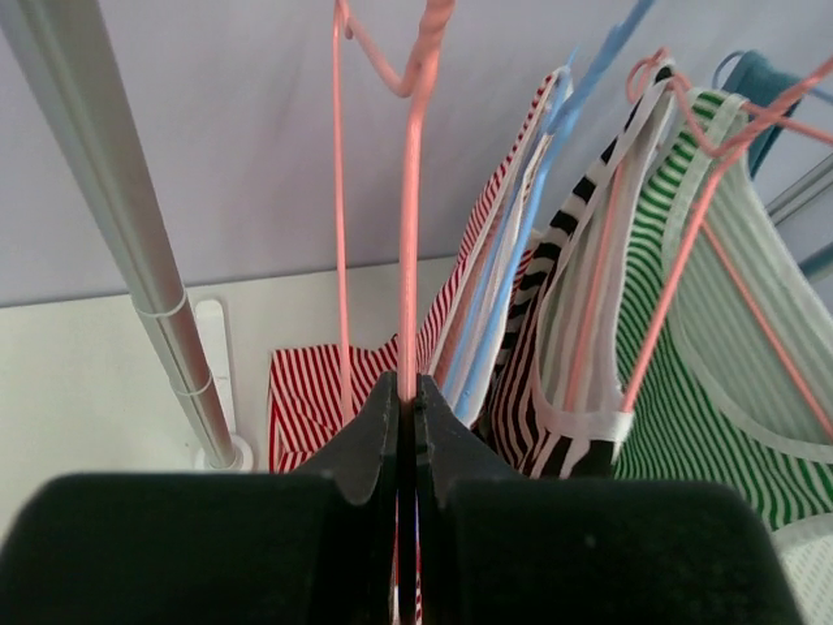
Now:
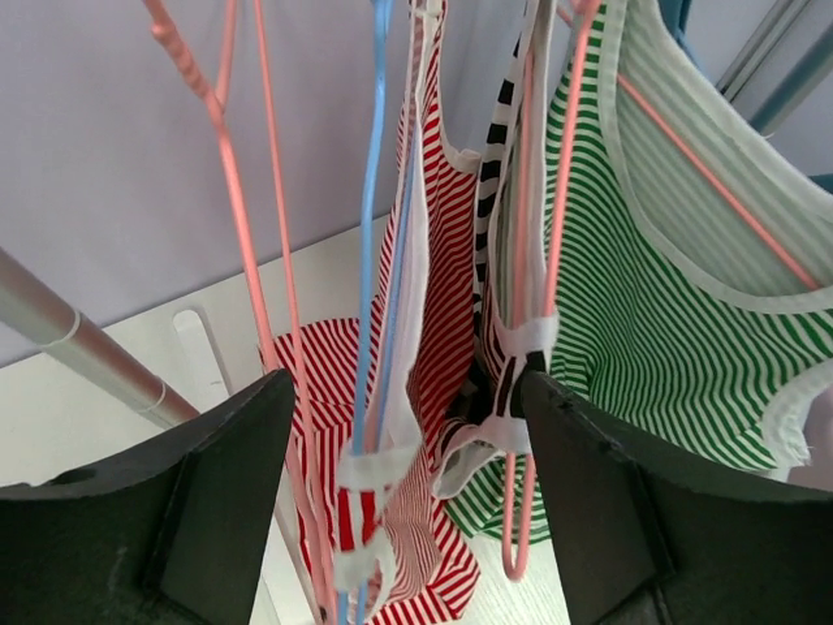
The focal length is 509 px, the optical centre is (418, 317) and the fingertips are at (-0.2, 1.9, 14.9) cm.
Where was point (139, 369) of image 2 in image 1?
[201, 355]
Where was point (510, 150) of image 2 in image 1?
[577, 241]
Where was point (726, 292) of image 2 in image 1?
[748, 423]
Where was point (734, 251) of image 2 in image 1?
[764, 388]
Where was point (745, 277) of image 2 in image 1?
[769, 414]
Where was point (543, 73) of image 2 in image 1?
[635, 185]
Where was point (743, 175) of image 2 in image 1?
[791, 323]
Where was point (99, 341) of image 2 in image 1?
[188, 324]
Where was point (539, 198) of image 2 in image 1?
[614, 297]
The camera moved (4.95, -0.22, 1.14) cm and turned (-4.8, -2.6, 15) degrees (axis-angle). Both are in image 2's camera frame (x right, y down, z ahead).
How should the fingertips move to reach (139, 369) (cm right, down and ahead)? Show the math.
In image 1: (201, 355)
Lens distortion: small
Without the rotation = (201, 355) rotated by (4.8, 2.6, -15) degrees = (240, 363)
Parallax in x = 240 - 139 = 101 px
Pixels from centre = 240 - 418 = -178 px
Depth = (focal length * move right - pixels from centre * move ahead) / parallax = (509 * 4.95 - (-178) * 1.14) / 101 = (2519.55 - (-202.92)) / 101 = 2722.47 / 101 = 27.0 cm
Right of the camera ~ -15.0 cm
Down from the camera ~ 2.8 cm
Offset = (right, down, depth) - fingertips = (-15.0, 2.8, 27.0) - (-0.2, 1.9, 14.9) = (-14.8, 0.9, 12.1) cm
Would closing now pinch that exact spot? no
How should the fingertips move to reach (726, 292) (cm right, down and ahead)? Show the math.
In image 1: (748, 423)
Lens distortion: small
Without the rotation = (748, 423) rotated by (4.8, 2.6, -15) degrees = (790, 289)
Parallax in x = 790 - 726 = 64 px
Pixels from centre = 790 - 418 = 372 px
Depth = (focal length * move right - pixels from centre * move ahead) / parallax = (509 * 4.95 - 372 * 1.14) / 64 = (2519.55 - 424.08) / 64 = 2095.47 / 64 = 32.7 cm
Right of the camera ~ 20.0 cm
Down from the camera ~ -1.6 cm
Offset = (right, down, depth) - fingertips = (20.0, -1.6, 32.7) - (-0.2, 1.9, 14.9) = (20.2, -3.5, 17.8) cm
Would closing now pinch that exact spot? no
